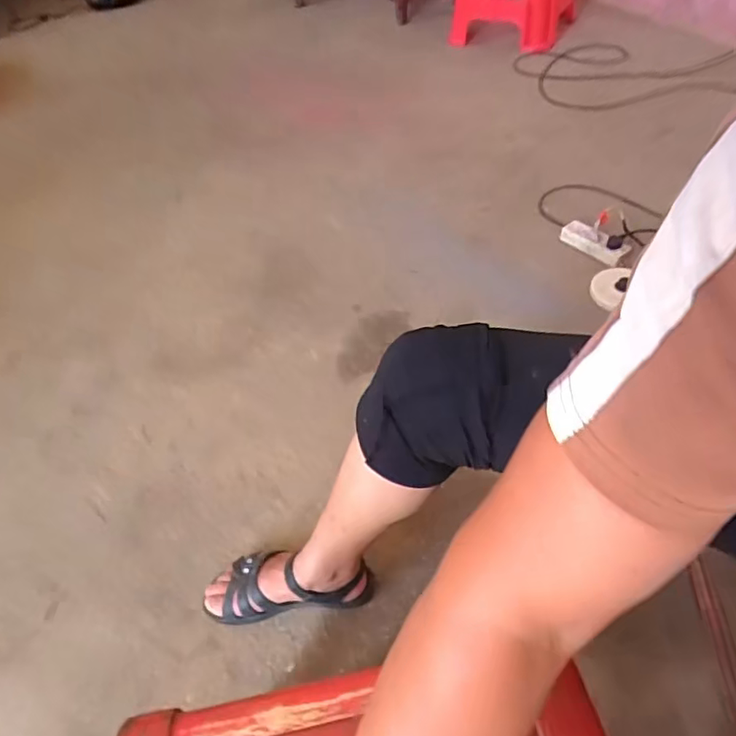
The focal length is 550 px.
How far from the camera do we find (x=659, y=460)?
0.697ft

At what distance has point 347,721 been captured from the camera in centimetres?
44.5

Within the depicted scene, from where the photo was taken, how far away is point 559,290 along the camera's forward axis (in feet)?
3.804

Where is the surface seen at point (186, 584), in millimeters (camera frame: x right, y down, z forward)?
(-266, 318, 809)

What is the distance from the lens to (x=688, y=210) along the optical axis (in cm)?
18.9

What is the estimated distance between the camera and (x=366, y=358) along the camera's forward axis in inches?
41.39

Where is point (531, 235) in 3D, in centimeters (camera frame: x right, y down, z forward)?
(37.7, -30.7, 127.1)

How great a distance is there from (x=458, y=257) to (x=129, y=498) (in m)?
0.828

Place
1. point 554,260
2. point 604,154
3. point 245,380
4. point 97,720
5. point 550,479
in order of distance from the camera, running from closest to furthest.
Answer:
point 550,479 → point 97,720 → point 245,380 → point 554,260 → point 604,154

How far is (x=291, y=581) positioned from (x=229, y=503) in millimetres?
218

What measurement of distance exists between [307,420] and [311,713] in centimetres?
56.3

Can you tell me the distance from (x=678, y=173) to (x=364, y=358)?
41.33 inches

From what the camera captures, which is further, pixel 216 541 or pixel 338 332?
pixel 338 332

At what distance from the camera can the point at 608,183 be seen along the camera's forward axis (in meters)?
1.412

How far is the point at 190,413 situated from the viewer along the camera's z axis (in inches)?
40.05

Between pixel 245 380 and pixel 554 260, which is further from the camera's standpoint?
pixel 554 260

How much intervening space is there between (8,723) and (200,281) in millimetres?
857

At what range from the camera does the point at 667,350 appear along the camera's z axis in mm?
200

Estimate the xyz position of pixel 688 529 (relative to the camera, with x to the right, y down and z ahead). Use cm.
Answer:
(13.0, 6.5, 22.4)

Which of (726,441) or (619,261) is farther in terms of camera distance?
(619,261)

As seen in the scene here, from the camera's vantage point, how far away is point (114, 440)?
993 millimetres

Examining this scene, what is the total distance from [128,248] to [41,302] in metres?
0.258

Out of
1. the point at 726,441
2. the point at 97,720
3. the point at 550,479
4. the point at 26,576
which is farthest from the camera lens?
the point at 26,576
